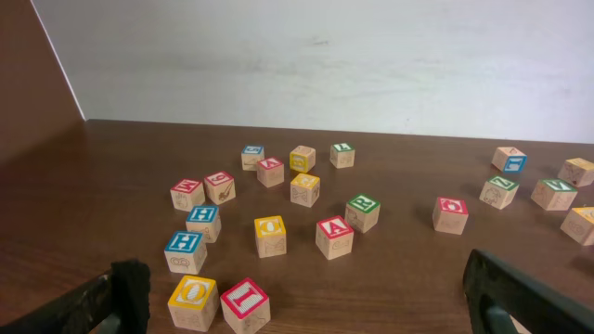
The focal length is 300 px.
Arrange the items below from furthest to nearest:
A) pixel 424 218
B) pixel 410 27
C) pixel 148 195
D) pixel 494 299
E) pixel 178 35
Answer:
pixel 178 35
pixel 410 27
pixel 148 195
pixel 424 218
pixel 494 299

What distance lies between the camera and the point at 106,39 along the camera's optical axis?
22.81 inches

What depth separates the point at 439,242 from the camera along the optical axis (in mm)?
344

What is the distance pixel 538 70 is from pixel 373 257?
0.478 m

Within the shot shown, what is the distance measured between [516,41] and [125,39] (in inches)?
27.80

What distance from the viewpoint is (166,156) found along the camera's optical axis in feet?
1.713

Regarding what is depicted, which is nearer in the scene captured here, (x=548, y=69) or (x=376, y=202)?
(x=376, y=202)

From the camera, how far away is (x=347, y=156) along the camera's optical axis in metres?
0.484

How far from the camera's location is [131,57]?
594mm

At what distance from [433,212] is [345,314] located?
0.184 meters

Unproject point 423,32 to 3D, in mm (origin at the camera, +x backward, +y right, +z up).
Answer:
(-514, 217, 232)

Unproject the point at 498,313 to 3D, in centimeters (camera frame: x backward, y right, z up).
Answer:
(-8.1, 5.5, -4.0)

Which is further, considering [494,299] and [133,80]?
[133,80]

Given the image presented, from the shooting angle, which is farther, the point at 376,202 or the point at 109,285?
the point at 376,202

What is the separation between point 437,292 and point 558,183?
0.261 meters

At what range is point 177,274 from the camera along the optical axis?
0.303 metres

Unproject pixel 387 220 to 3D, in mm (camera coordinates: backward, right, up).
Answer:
(-380, 114, -66)

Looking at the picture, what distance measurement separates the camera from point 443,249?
336mm

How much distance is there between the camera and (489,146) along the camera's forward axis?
0.570m

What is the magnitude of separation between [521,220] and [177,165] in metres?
0.499

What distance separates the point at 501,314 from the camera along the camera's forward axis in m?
0.081

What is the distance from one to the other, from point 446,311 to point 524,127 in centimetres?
48.0

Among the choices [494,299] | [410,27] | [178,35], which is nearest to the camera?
[494,299]
